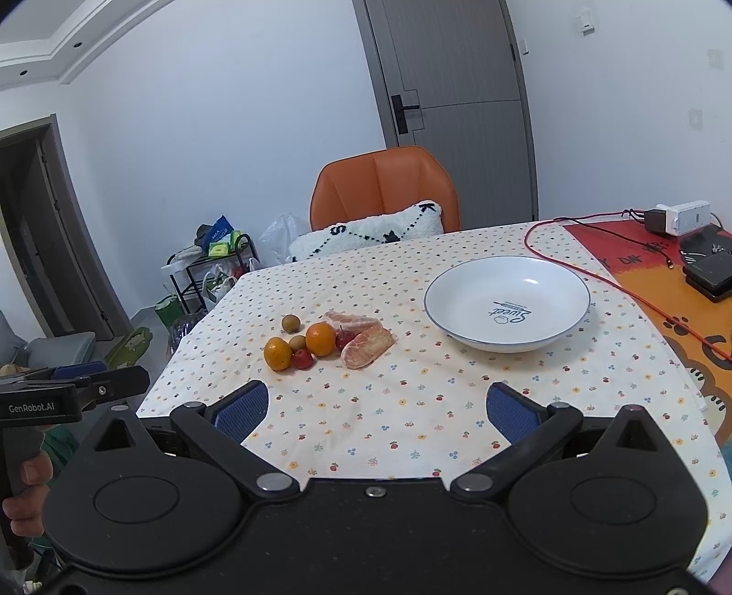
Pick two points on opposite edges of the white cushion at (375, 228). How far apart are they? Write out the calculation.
True size ≈ 47.1 cm
Edge pixels: (290, 245), (440, 216)
Size in pixels = √((440 − 290)² + (245 − 216)²) = 153 px
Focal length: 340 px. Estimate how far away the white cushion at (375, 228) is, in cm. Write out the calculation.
Distance = focal length × true size / size in pixels = 340 × 47.1 / 153 = 104.7 cm
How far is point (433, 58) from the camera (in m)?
1.567
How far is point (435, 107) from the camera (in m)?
1.721
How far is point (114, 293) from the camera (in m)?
2.272
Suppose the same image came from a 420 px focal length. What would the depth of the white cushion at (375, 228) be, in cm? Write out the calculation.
Distance = focal length × true size / size in pixels = 420 × 47.1 / 153 = 129.3 cm
